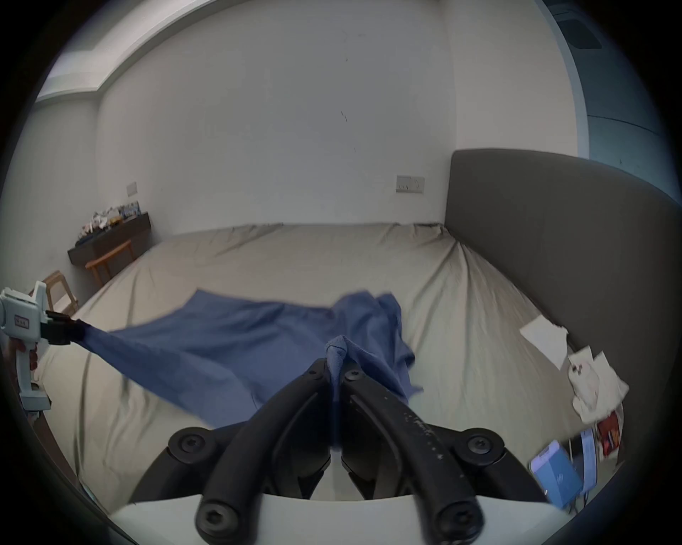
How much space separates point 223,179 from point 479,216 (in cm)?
146.6

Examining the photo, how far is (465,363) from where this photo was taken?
0.343 metres

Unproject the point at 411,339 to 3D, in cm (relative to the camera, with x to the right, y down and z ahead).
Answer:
(15.6, 14.9, 41.7)

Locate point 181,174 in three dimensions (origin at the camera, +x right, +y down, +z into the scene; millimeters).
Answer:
(-1122, -696, 1010)

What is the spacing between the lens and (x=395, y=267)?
71.0 cm

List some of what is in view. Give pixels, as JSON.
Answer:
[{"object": "phone", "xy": [555, 474]}]

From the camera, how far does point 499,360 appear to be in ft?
1.086

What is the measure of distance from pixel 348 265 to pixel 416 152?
84.3 cm

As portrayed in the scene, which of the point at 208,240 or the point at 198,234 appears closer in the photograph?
the point at 208,240

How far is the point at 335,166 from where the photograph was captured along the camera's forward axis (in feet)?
3.459

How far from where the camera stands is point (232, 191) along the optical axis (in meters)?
1.105

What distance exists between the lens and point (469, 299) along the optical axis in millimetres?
527

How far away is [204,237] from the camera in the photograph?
3.583ft

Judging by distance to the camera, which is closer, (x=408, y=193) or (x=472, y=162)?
(x=472, y=162)

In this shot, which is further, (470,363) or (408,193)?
(408,193)

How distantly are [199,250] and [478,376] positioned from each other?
123.8 cm

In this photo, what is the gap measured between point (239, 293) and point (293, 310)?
223 mm

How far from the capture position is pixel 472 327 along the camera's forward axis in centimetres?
42.9
